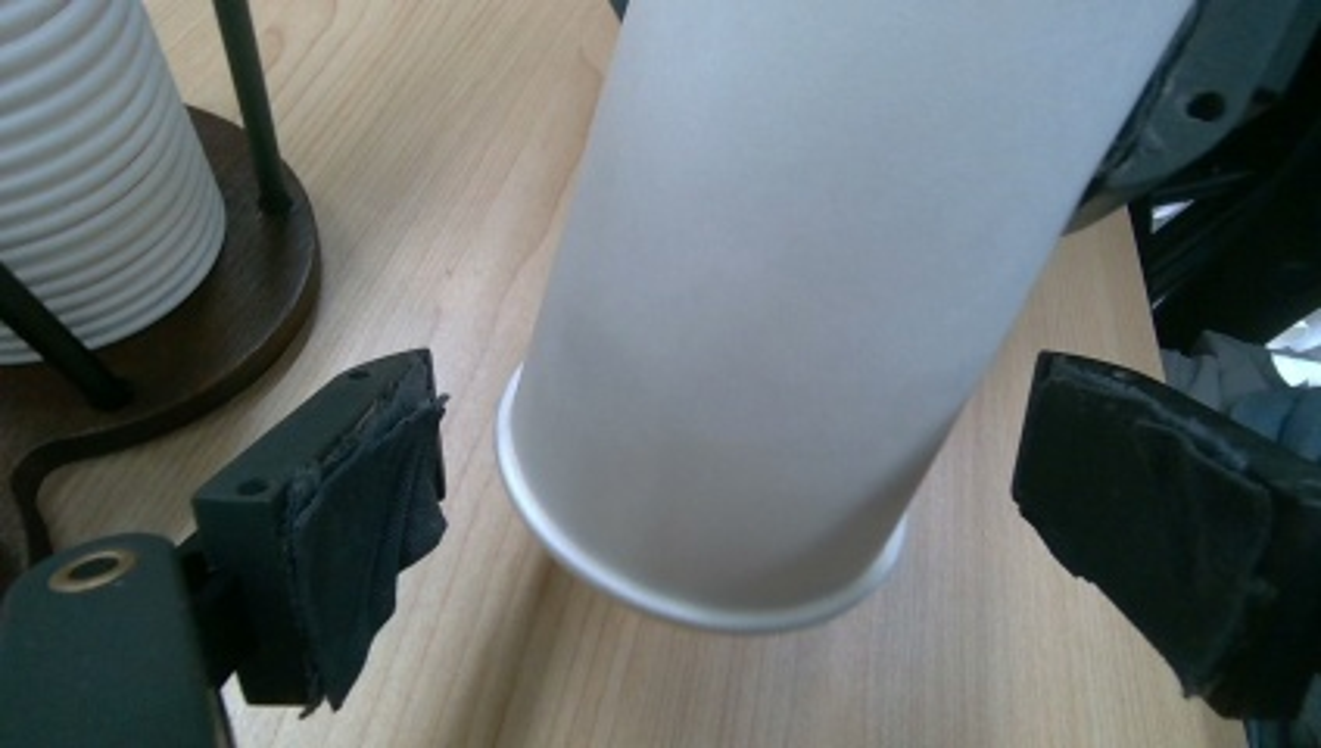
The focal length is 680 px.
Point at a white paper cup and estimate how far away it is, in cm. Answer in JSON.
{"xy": [845, 148], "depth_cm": 6.5}
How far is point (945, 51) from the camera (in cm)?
6.0
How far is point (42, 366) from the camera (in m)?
0.145
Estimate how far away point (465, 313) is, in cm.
19.5
